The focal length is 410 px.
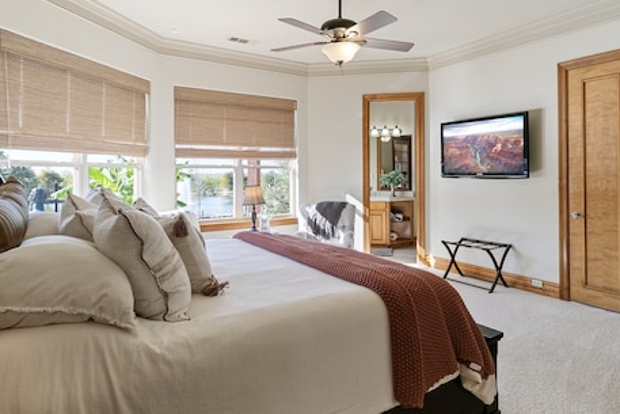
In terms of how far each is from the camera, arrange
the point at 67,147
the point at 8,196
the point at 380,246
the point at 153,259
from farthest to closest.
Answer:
the point at 380,246 > the point at 67,147 > the point at 8,196 > the point at 153,259

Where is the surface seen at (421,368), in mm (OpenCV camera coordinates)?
(474, 677, 1768)

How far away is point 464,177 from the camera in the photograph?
16.3 ft

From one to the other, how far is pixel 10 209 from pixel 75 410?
0.85 m

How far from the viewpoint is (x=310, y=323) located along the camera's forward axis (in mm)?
1619

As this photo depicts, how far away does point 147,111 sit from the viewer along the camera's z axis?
14.8ft

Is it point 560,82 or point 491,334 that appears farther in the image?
point 560,82

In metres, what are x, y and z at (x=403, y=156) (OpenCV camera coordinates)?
(1.91, -1.03, 8.16)

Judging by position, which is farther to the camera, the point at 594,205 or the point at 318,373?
the point at 594,205

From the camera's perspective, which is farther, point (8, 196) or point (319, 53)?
point (319, 53)

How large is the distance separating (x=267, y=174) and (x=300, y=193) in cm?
52

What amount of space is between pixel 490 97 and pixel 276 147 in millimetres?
2756

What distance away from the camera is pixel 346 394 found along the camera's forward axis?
5.47 feet

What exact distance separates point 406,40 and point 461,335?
145 inches

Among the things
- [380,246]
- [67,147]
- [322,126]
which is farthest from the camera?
[380,246]

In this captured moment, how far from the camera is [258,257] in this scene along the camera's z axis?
2686mm

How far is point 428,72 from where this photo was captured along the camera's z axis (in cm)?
536

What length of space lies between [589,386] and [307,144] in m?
4.11

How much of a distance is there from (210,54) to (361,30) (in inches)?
102

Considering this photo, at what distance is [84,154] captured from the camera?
396cm

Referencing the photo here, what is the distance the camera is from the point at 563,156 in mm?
4061

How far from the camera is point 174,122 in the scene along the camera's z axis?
4751 millimetres

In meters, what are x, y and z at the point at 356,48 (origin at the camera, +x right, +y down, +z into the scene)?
(0.36, -1.22, 3.02)
